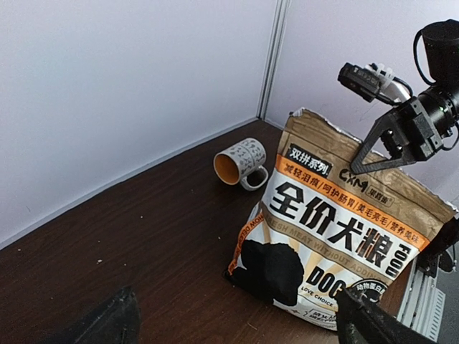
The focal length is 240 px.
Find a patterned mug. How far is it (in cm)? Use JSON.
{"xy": [244, 158], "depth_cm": 58.3}
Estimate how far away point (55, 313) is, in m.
0.30
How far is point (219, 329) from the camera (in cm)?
34.9
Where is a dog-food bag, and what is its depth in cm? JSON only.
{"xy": [328, 229], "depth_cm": 28.7}
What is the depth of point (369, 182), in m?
0.26
